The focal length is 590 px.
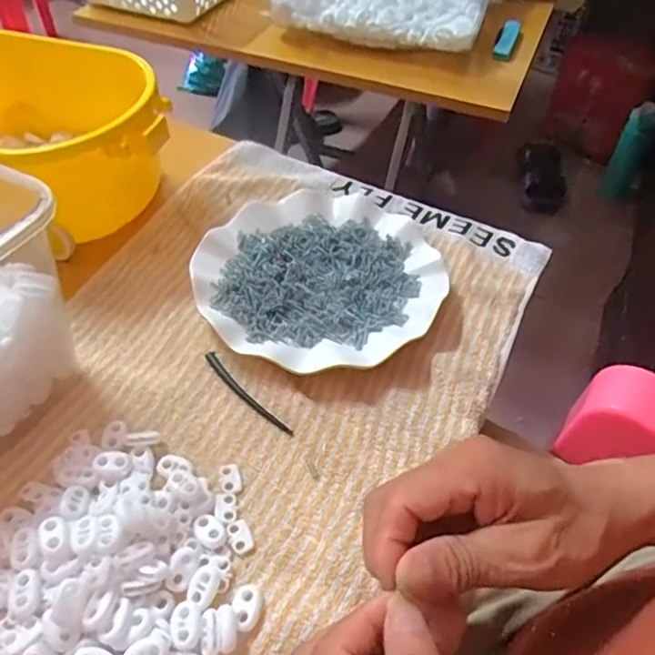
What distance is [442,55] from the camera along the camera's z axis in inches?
28.74

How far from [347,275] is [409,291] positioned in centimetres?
4.9

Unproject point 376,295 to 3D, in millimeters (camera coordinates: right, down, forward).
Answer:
(37, -24, 441)

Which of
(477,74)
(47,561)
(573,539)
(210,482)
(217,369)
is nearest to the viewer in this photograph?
(573,539)

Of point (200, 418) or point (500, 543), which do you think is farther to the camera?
point (200, 418)

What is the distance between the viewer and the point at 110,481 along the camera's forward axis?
34.3cm

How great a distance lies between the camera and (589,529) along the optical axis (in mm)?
257

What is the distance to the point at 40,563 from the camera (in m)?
0.30

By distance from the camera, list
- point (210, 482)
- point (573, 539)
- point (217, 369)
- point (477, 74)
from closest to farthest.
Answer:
point (573, 539) → point (210, 482) → point (217, 369) → point (477, 74)

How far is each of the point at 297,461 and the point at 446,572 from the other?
0.13m

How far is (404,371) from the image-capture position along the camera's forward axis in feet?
1.33

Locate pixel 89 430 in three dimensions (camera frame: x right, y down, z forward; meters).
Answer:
(-0.152, 0.066, 0.376)

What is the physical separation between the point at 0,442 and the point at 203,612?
6.44 inches

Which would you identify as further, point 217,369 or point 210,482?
point 217,369

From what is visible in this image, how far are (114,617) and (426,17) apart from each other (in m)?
0.72

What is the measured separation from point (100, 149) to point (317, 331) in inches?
7.93

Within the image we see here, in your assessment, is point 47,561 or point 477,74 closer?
point 47,561

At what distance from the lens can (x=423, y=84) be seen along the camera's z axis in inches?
27.50

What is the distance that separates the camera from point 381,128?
1307mm

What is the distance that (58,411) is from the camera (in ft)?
1.26

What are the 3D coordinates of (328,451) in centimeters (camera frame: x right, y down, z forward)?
(0.1, 7.7, 36.6)

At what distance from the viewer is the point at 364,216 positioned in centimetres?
49.1

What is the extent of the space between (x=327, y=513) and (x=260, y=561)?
4.6 cm
